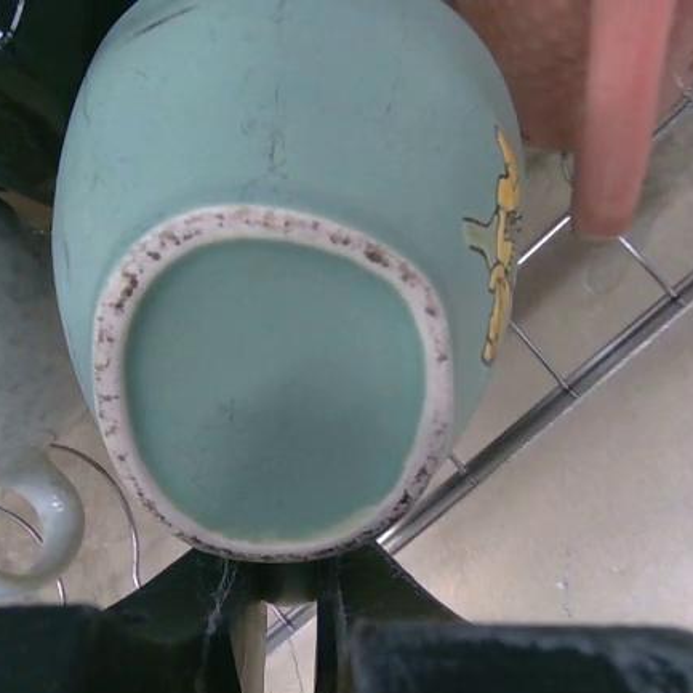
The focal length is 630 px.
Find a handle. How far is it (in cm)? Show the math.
Location: (629, 32)
Edge pixels: (583, 112), (653, 121)
Size in the image = sqrt((653 - 583)^2 + (121 - 112)^2) = 71 px
Actual size ≈ 1.3 cm
Depth = focal length * actual size / size in the image = 630 * 1.3 / 71 = 11.5 cm
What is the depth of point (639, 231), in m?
0.215
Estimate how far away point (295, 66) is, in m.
0.070
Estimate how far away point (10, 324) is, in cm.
15.8
